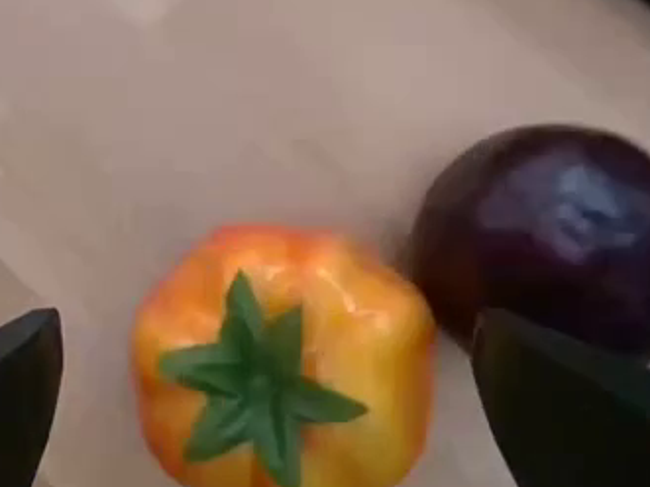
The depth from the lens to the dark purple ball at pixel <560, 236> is 15.9 cm.
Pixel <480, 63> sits 21.3 cm from the camera.
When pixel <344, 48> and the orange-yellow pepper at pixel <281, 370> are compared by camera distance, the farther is pixel <344, 48>.
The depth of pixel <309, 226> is 20.9 cm.
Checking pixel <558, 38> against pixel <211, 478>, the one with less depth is pixel <211, 478>.
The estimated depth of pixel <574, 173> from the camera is 16.3 cm.
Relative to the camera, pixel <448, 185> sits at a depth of 17.9 cm.
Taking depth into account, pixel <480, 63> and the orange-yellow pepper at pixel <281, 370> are 12.3 cm apart.
